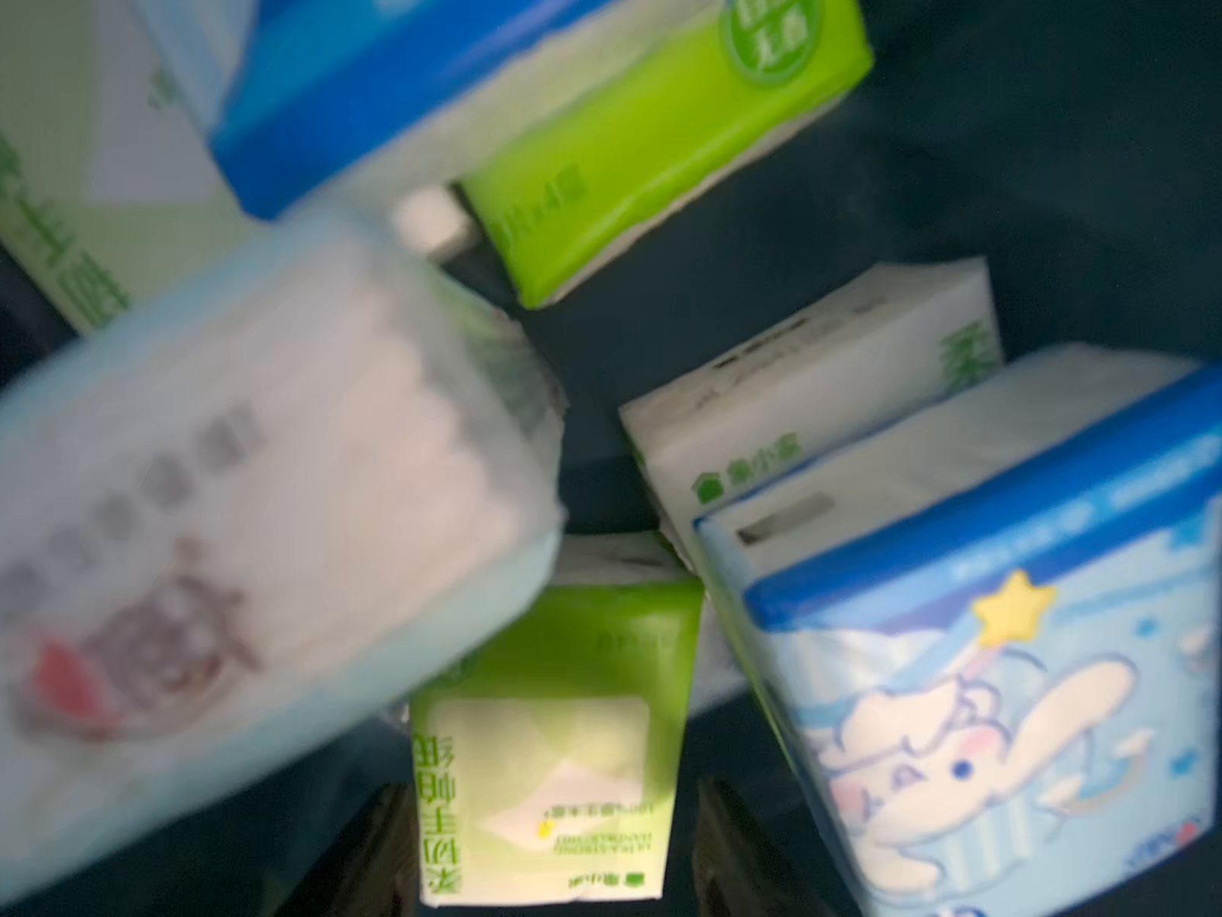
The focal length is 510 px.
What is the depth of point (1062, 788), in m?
0.070
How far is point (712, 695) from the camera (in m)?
0.128
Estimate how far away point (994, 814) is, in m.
0.071
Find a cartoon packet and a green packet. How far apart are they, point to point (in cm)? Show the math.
Cartoon packet: at (977, 578), depth ≈ 5.9 cm
Green packet: at (549, 724), depth ≈ 9.9 cm
Difference across the image ≈ 5.9 cm
Depth difference = 9.9 − 5.9 = 4.0 cm
Distance = √(difference across the image² + depth difference²) = √(5.9² + 4.0²) = 7.1 cm
